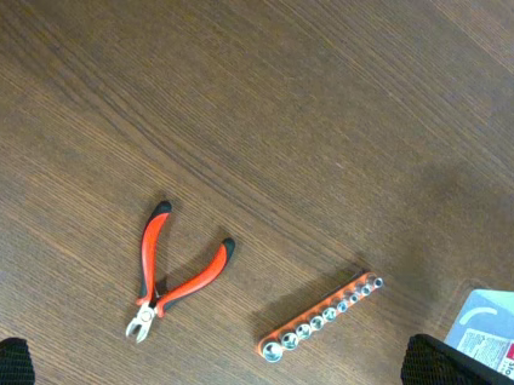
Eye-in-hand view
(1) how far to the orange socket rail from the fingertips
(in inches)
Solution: Looks like 10.5 inches.
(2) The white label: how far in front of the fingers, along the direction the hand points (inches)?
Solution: 6.0 inches along the approach axis.
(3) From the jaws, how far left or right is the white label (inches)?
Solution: 8.4 inches right or so.
